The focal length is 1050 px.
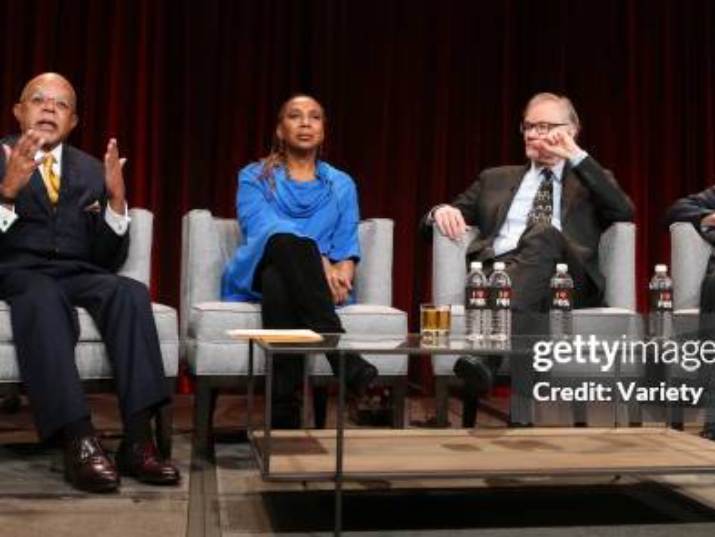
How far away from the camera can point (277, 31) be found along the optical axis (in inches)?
186

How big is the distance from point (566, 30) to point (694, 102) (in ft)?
2.44

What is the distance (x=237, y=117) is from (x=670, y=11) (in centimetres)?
215

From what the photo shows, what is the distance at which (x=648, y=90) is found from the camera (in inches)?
199

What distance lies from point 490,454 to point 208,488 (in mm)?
685

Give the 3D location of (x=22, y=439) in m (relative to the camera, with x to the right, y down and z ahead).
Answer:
(-0.98, 0.50, 3.15)

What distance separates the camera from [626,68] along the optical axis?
16.5ft

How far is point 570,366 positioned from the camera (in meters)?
2.33

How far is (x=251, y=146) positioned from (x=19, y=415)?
1.64 m

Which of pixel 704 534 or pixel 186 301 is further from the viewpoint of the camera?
pixel 186 301

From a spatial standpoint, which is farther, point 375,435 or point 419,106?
point 419,106

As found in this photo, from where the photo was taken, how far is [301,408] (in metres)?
3.03

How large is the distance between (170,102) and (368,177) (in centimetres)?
94

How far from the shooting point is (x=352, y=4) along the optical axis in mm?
4804

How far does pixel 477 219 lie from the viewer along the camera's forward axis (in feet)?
11.3

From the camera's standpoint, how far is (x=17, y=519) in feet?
6.94

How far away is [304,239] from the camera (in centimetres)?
300

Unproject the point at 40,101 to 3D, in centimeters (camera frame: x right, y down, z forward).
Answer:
(-85, -45, 288)

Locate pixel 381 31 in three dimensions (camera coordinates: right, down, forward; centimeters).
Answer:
(11, -109, 483)

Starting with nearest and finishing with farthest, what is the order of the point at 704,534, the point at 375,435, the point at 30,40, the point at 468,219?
the point at 704,534
the point at 375,435
the point at 468,219
the point at 30,40

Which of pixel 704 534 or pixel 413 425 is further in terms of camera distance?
pixel 413 425

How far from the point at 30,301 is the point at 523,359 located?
3.82 feet

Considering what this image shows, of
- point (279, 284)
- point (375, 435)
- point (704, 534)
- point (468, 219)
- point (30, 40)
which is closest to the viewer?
point (704, 534)
